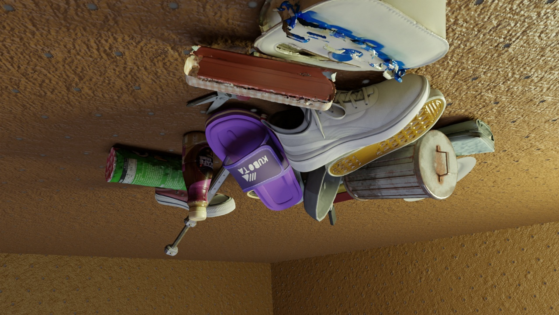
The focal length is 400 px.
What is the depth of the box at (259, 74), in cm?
49.5
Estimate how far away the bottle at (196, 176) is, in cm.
76.6
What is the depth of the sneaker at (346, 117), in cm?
63.0
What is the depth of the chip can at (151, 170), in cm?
87.3
